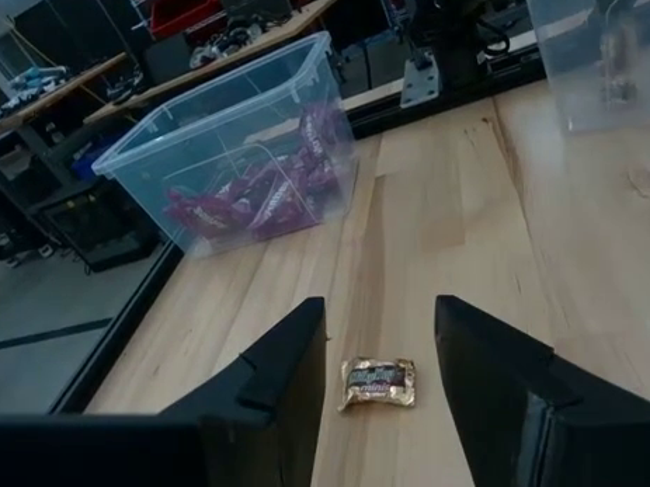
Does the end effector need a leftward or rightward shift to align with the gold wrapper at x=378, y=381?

right

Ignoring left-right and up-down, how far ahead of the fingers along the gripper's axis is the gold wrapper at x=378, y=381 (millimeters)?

135 mm

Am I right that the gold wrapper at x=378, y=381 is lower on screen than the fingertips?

yes

